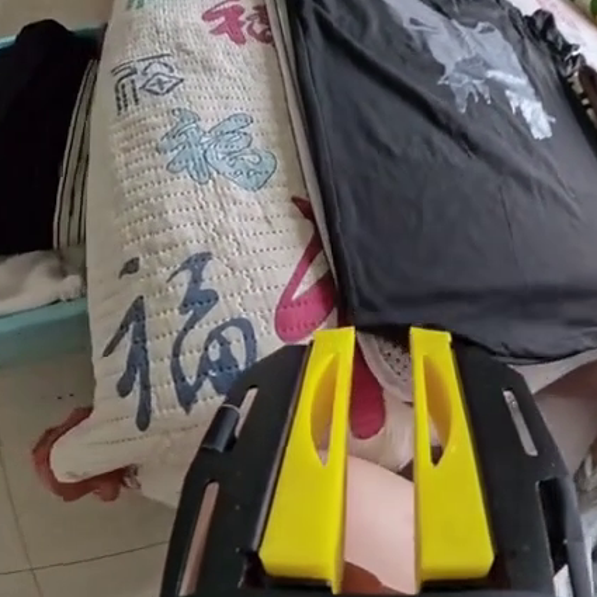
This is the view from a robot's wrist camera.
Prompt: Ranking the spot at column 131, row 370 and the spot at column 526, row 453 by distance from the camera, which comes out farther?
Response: the spot at column 131, row 370

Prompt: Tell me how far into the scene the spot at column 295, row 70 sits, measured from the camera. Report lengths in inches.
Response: about 12.8 inches

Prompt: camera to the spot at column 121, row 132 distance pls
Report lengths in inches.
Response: about 11.5 inches

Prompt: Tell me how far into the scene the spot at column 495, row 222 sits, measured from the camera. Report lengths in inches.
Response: about 12.5 inches

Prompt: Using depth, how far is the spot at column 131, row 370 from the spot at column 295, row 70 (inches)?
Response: about 10.9 inches

